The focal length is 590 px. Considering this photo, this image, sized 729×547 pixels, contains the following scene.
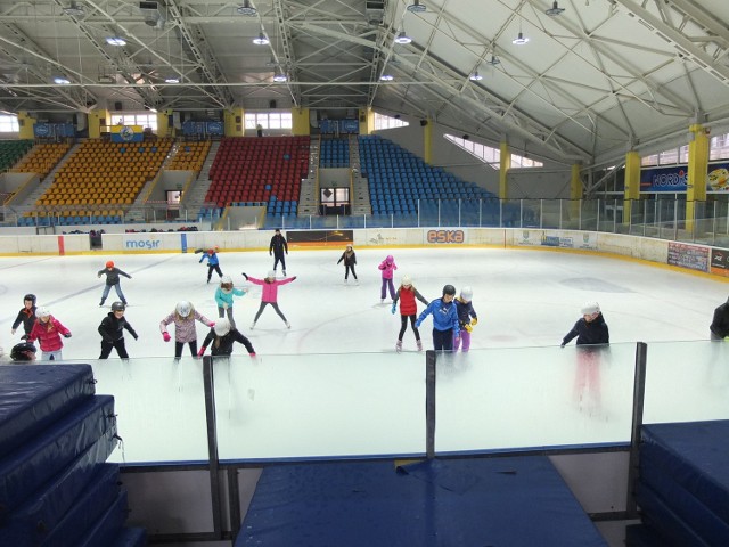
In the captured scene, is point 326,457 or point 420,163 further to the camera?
point 420,163

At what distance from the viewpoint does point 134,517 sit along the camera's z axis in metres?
3.94

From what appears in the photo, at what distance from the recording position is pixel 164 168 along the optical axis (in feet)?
122

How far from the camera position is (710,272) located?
17.3 m

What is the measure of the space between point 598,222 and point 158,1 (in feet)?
63.9

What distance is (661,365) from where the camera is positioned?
160 inches

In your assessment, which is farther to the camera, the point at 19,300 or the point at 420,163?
the point at 420,163

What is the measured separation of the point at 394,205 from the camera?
3297 centimetres

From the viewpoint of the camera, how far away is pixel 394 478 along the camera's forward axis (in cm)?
360

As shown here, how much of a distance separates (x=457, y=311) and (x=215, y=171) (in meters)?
31.9

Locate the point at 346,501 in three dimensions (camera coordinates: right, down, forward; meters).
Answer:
(-0.10, 1.30, 3.33)

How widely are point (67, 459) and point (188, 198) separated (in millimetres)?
33593

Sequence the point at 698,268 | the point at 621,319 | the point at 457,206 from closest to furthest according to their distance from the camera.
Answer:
1. the point at 621,319
2. the point at 698,268
3. the point at 457,206

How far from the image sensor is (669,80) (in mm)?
19203

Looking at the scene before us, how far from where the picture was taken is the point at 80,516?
9.89 feet

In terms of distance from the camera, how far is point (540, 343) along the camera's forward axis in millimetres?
10031

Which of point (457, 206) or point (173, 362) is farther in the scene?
point (457, 206)

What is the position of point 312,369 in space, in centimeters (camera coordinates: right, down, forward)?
(-36, 66, 404)

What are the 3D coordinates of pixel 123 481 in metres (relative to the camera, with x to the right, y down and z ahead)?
(-1.60, 1.38, 3.88)

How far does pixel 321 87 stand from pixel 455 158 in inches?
382

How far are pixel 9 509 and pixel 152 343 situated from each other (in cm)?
824

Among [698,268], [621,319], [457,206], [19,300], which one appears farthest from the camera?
[457,206]

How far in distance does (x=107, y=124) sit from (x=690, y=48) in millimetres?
37601
